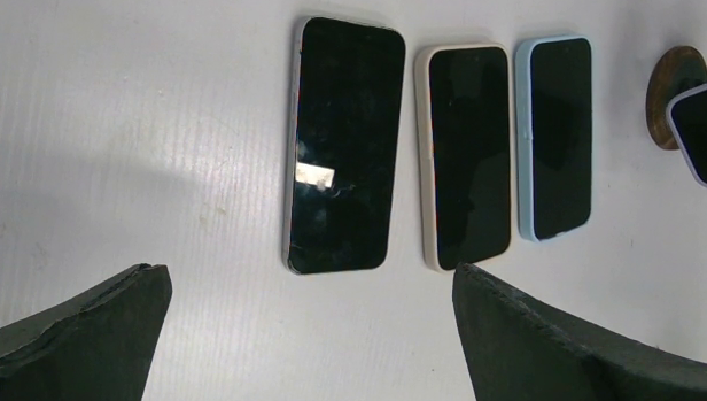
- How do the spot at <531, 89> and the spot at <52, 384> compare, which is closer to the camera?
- The spot at <52, 384>.
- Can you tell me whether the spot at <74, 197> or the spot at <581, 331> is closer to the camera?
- The spot at <581, 331>.
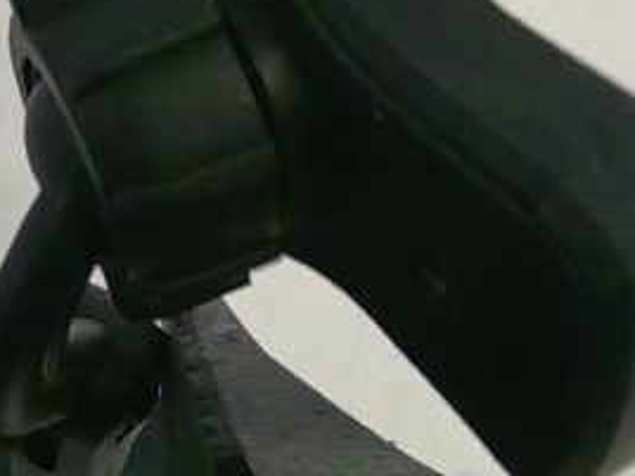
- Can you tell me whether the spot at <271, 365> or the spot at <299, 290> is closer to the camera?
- The spot at <271, 365>.
